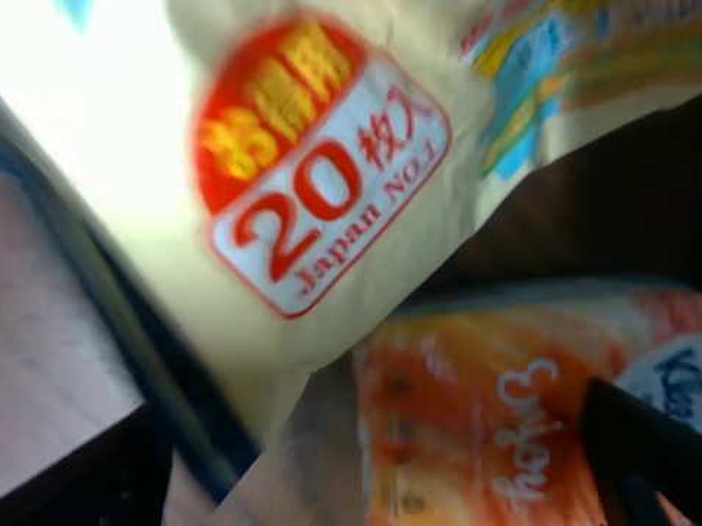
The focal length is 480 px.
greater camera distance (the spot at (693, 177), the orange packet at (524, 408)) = the spot at (693, 177)
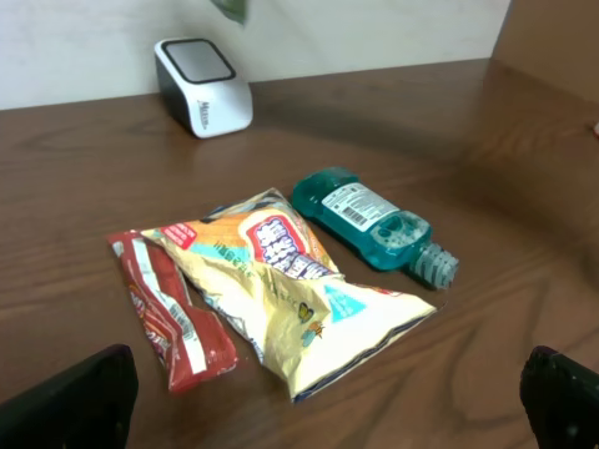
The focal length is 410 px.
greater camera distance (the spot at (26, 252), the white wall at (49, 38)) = the white wall at (49, 38)
